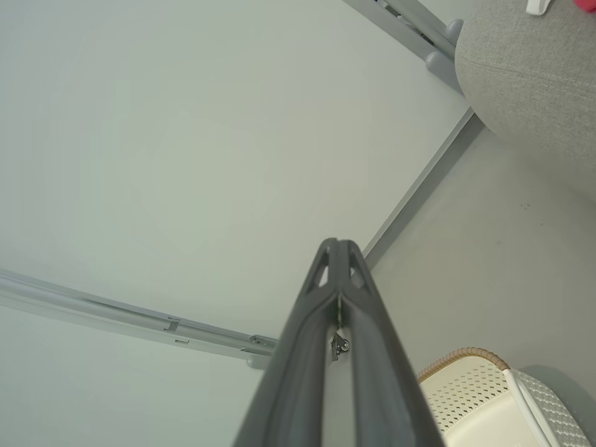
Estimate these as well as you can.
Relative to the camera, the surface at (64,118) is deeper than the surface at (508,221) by 4.2 inches.
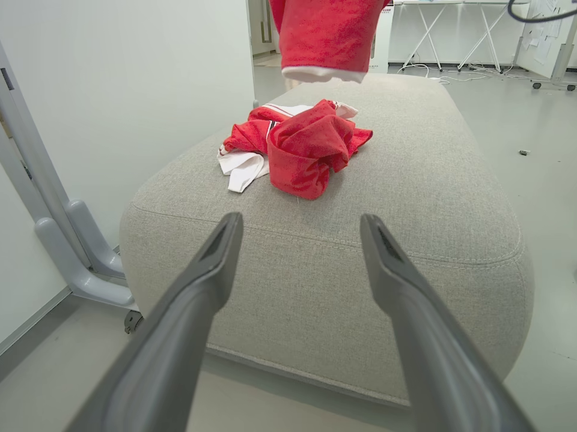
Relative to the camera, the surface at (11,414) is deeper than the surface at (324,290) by 5.4 inches.
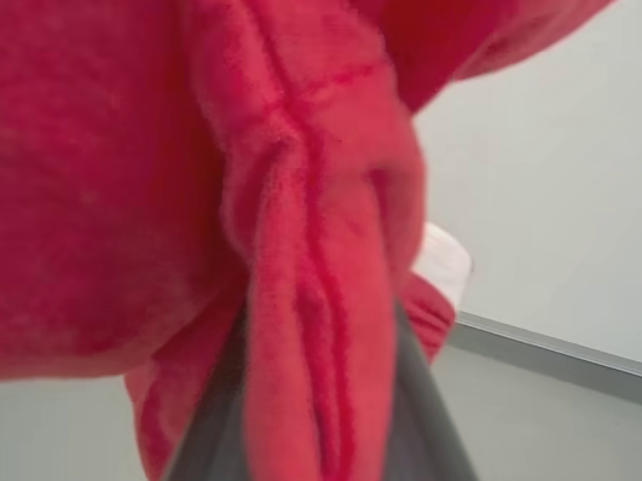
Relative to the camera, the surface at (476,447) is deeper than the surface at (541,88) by 4.1 inches.
